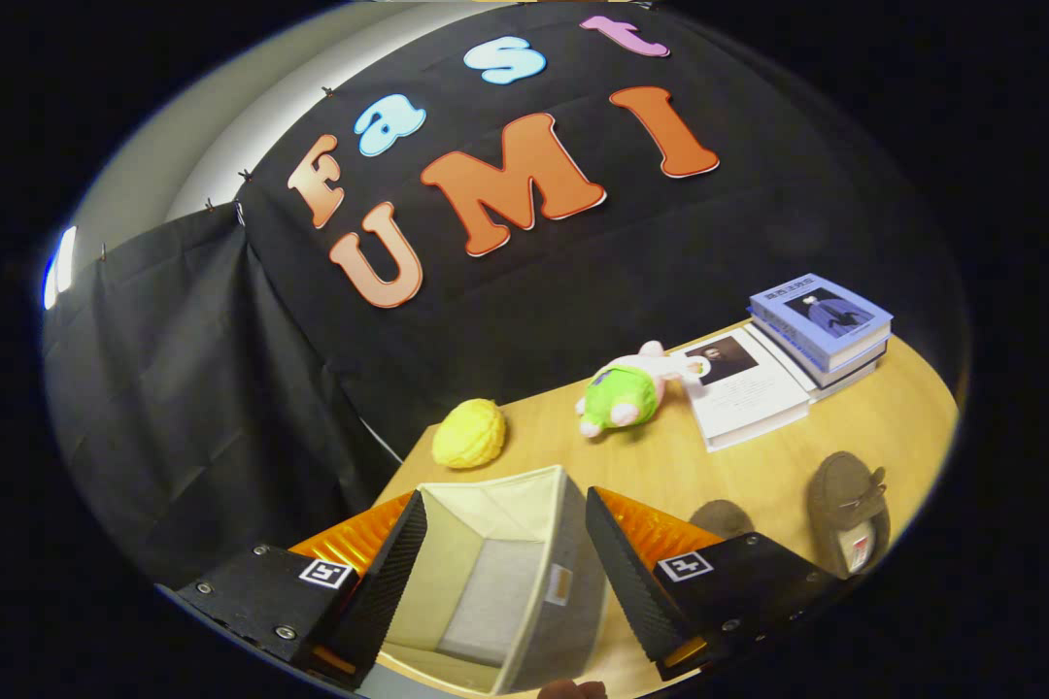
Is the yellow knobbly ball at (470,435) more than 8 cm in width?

yes

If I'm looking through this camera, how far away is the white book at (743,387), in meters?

around 0.372 m

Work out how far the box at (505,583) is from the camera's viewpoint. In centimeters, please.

around 30.5 cm

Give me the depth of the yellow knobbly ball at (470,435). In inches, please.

around 22.8 in

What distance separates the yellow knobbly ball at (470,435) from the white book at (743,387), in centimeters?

around 47.8 cm

